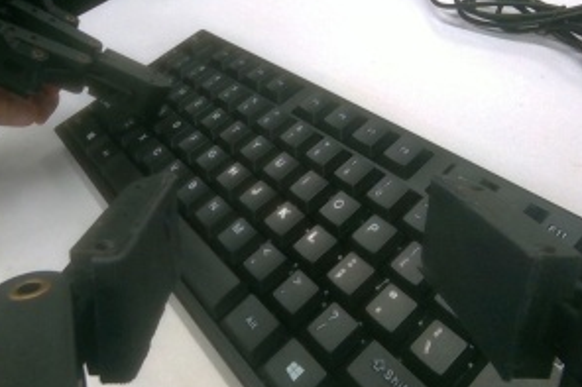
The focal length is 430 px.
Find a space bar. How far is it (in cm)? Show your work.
Location: (215, 285)
Edges: (186, 284), (217, 257)
Size in pixels = √((217 − 186)² + (284 − 257)²) = 41 px
True size ≈ 1.7 cm
Distance from the camera = focal length × true size / size in pixels = 430 × 1.7 / 41 = 17.8 cm
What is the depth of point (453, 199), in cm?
8.7
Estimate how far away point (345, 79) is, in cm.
27.0
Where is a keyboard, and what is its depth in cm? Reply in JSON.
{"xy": [335, 332], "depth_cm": 14.6}
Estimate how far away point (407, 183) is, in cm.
18.2
